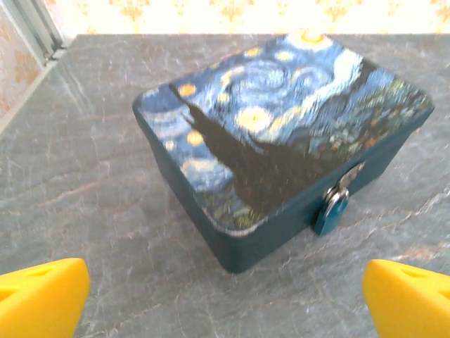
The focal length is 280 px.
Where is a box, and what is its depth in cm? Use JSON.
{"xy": [266, 139], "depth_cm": 16.9}
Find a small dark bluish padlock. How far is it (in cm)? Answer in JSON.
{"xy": [336, 197], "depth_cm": 18.0}
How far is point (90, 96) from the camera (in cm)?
32.1
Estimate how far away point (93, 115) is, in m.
0.300
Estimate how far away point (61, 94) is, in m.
0.326
